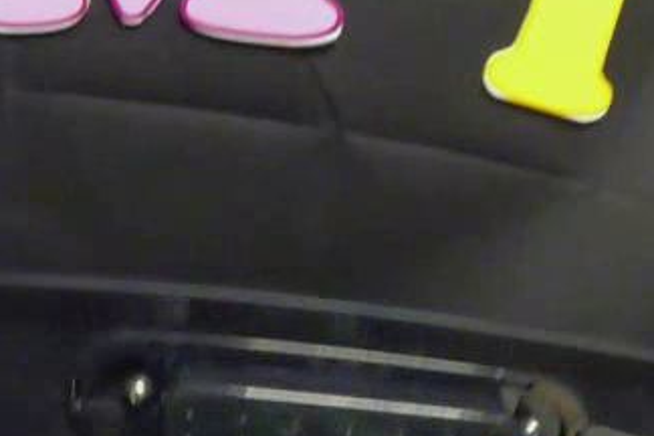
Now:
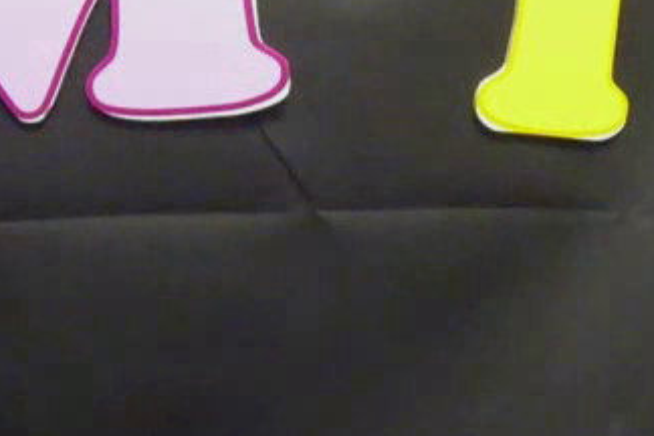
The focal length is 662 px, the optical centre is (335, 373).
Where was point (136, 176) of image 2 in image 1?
[203, 80]
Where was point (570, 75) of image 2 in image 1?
[566, 64]
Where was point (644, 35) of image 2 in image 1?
[637, 42]
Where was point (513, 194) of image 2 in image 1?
[505, 151]
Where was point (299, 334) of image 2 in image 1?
[306, 234]
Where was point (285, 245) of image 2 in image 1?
[310, 157]
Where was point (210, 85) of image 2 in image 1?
[279, 20]
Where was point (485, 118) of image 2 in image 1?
[491, 85]
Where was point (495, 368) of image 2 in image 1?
[464, 295]
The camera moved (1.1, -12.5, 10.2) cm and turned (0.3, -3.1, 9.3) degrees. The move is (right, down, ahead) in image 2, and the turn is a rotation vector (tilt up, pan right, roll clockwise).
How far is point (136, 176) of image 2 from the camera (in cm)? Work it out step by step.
In image 1: (203, 80)
Lens distortion: too large to triangulate
Estimated depth ≈ 51.0 cm
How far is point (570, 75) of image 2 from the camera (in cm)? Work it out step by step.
In image 1: (566, 64)
Lens distortion: too large to triangulate
Estimated depth ≈ 53.3 cm
